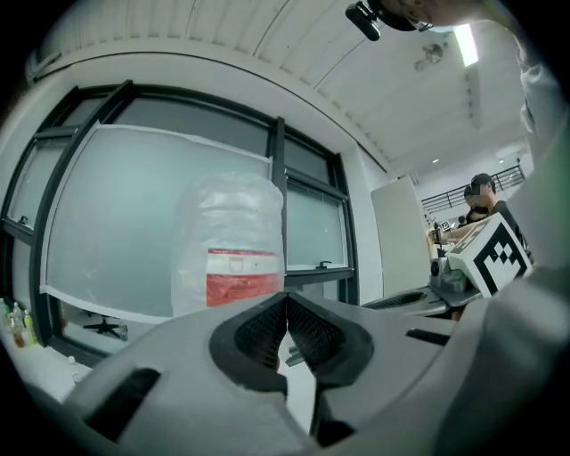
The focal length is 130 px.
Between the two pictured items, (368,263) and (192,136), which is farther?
(368,263)

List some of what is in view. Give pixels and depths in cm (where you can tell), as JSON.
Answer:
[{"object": "person", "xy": [481, 200]}, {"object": "bottle", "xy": [232, 257], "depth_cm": 20.5}]

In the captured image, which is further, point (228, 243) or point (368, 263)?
point (368, 263)

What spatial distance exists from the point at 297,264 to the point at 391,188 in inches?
44.06

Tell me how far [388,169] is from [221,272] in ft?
9.610

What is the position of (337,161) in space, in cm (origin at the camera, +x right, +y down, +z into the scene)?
(68.9, -89.5, 164.0)

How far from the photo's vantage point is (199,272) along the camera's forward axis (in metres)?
0.185

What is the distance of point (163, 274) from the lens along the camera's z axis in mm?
545

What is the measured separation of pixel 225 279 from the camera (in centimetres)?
19.3

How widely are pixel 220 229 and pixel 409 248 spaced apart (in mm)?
1309

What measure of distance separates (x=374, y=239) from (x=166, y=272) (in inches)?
62.96

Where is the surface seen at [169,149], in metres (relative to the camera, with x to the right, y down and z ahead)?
(-0.779, -0.531, 0.660)

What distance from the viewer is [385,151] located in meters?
1.823

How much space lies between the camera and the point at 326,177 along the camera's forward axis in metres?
1.624

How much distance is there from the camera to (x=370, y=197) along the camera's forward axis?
1238mm

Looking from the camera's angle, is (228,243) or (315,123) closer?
(228,243)

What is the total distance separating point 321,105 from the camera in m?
1.127

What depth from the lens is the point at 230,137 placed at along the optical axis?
100.8cm
